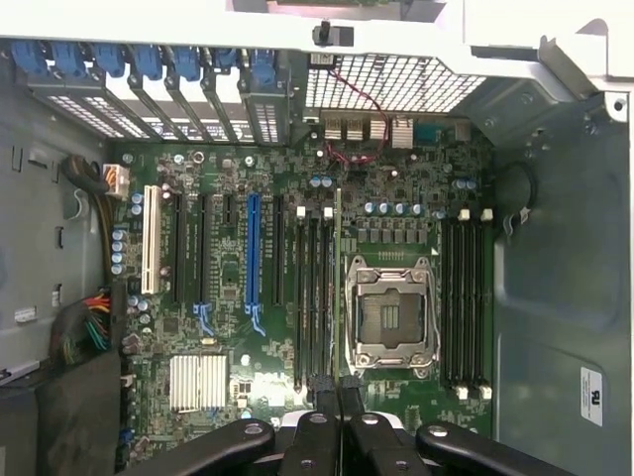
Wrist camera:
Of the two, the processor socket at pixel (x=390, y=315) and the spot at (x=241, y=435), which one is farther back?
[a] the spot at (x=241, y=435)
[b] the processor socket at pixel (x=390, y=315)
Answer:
b
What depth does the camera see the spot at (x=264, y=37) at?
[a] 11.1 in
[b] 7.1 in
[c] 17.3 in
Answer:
b
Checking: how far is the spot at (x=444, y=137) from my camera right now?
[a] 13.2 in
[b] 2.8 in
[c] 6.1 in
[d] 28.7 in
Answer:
a
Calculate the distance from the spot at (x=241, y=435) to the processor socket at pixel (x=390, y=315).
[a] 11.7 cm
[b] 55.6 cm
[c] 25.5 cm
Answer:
c
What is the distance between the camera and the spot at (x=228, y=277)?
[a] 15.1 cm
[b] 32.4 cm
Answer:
b
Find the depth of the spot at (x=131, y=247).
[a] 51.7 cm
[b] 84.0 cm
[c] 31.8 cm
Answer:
c
